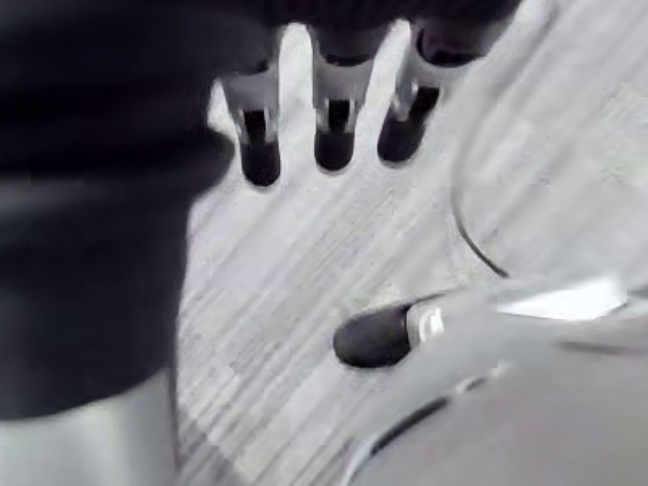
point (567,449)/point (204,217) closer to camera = point (567,449)
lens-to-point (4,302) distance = 4.6cm
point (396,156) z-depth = 17.5cm
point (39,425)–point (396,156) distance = 14.5cm
